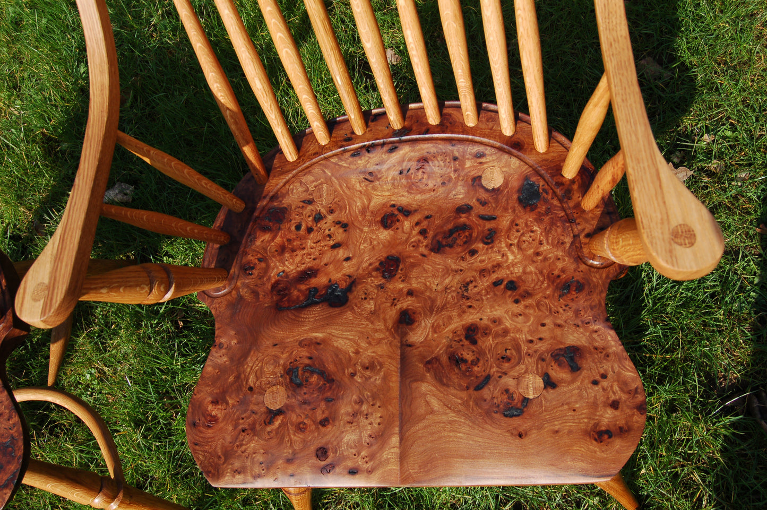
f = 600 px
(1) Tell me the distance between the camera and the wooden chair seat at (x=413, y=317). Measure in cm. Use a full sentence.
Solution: Seen from the camera, the wooden chair seat at (x=413, y=317) lies at a depth of 70.0 cm.
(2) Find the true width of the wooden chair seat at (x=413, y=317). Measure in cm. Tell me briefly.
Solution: The wooden chair seat at (x=413, y=317) is roughly 45.0 cm across.
